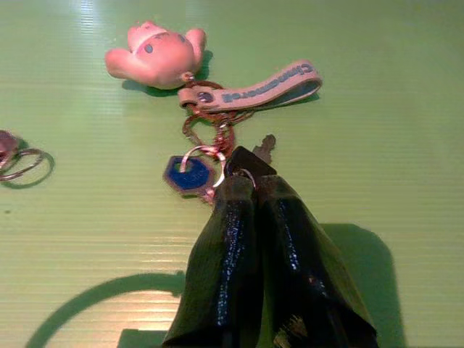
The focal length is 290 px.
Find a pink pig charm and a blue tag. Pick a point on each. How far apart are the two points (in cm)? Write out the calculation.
Pink pig charm: at (156, 57), depth ≈ 13.9 cm
Blue tag: at (187, 175), depth ≈ 12.5 cm
Difference in the image plane ≈ 5.8 cm
Depth difference = 13.9 - 12.5 = 1.4 cm
Distance = √(difference in the image plane² + depth difference²) = √(5.8² + 1.4²) = 6.0 cm
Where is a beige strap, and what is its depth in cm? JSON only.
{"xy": [261, 86], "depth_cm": 14.8}
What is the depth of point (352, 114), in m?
0.152
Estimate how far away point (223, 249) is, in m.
0.064
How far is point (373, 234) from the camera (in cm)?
11.8
